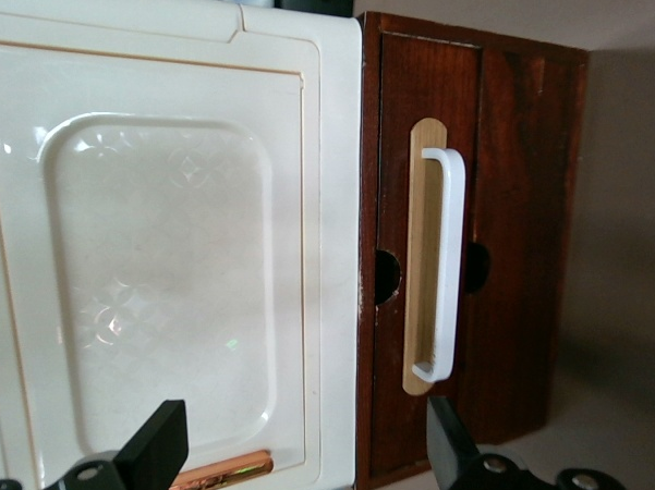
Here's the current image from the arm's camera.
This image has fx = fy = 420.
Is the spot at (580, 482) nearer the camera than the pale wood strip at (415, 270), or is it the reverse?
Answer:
The closer one is the spot at (580, 482).
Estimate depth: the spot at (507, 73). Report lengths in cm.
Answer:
It's roughly 30.0 cm from the lens.
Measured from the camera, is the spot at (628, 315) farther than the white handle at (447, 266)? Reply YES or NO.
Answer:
YES
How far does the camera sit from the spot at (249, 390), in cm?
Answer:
I'd estimate 28.1 cm.
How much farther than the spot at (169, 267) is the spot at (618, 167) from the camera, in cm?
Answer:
7.4 cm behind.
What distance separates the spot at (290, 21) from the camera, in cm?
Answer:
It's 24.4 cm away.
